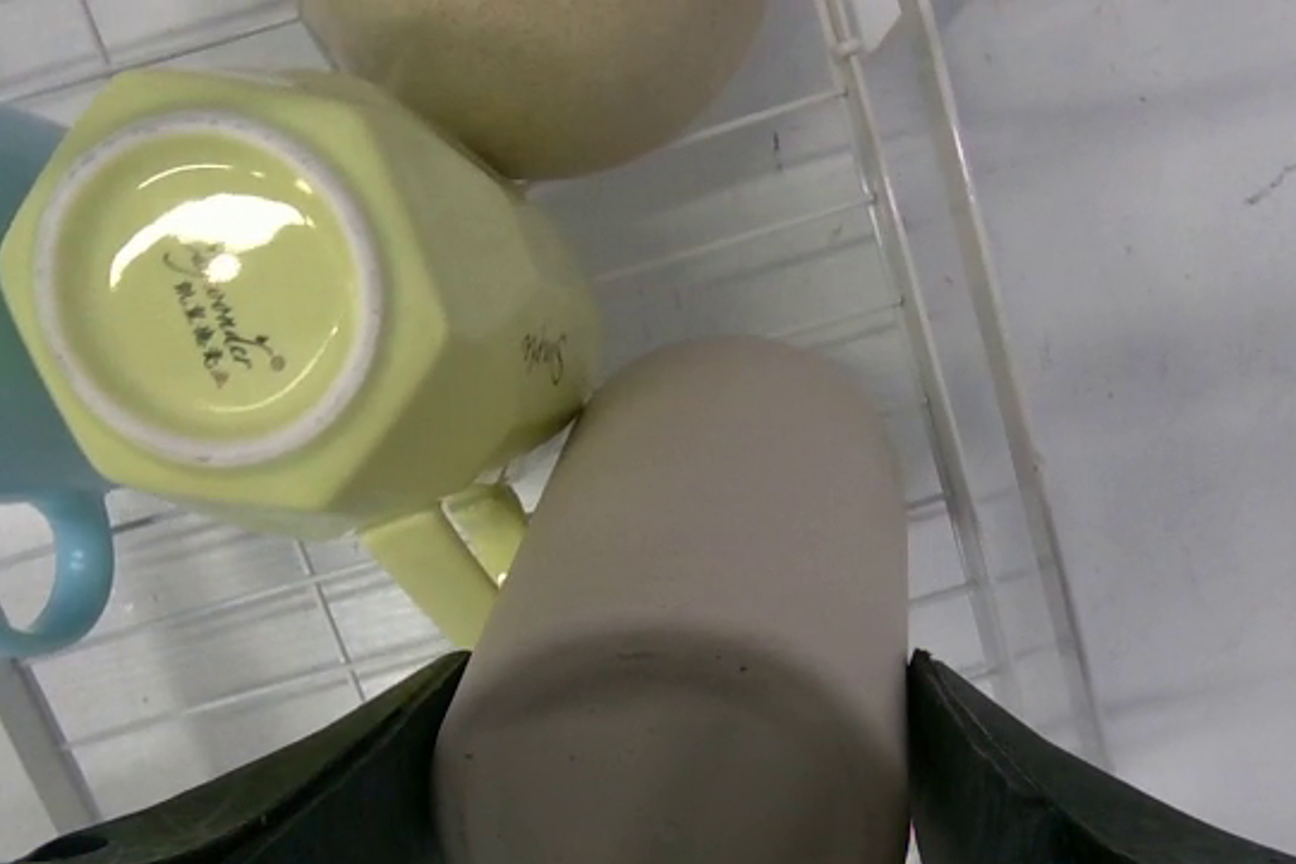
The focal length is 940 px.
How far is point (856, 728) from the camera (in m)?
0.113
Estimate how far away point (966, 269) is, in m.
0.286
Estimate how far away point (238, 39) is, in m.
0.263
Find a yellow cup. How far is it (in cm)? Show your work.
Position in the image: (298, 319)
Opposite edges: (206, 511), (397, 107)
Size in pixels = √((397 − 206)² + (511 − 107)²) = 447 px
True size ≈ 6.6 cm
Distance from the camera = focal length × true size ÷ size in pixels = 940 × 6.6 ÷ 447 = 13.9 cm
